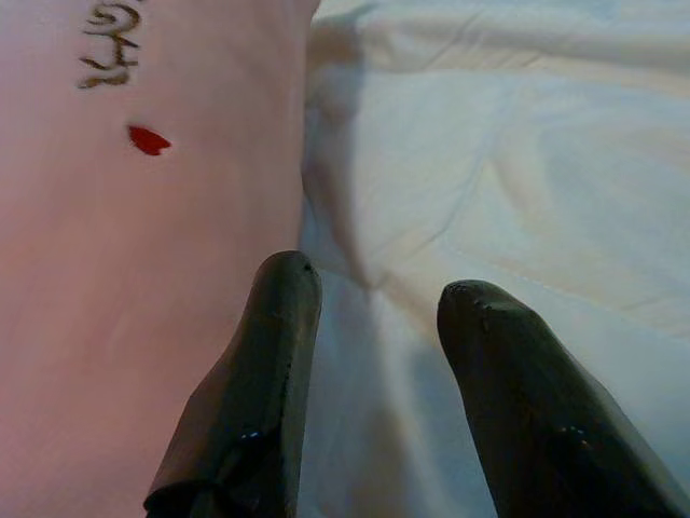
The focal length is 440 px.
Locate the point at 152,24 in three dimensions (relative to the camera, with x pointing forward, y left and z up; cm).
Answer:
(14.6, 6.4, 7.8)

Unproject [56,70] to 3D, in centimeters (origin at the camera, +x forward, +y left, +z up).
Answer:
(13.0, 8.5, 5.5)

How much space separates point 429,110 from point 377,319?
0.101 m

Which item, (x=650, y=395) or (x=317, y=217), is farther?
(x=317, y=217)

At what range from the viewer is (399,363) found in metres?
0.158

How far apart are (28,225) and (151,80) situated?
5.9 centimetres

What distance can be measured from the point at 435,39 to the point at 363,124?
5.6cm

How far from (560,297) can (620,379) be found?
0.029 metres

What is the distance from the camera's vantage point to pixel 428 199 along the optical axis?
0.182m

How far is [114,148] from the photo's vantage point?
127mm

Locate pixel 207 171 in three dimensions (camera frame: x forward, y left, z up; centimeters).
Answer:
(13.9, 4.3, 2.7)

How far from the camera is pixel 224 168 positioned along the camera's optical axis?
0.145 meters

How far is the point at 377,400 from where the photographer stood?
15.6cm

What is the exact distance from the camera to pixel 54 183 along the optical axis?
0.389ft

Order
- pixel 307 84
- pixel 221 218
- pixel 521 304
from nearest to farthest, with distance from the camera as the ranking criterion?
pixel 521 304 → pixel 221 218 → pixel 307 84

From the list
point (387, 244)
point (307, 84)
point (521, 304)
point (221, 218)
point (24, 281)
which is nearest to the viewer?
point (521, 304)

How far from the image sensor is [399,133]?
0.680 feet

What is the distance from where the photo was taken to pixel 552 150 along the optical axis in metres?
0.161

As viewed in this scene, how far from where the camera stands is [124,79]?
13.6 centimetres

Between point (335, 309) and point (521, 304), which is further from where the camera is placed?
point (335, 309)

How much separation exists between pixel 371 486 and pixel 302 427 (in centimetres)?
9.3

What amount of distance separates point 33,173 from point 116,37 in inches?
2.10

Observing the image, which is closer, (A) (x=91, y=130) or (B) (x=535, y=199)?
(A) (x=91, y=130)
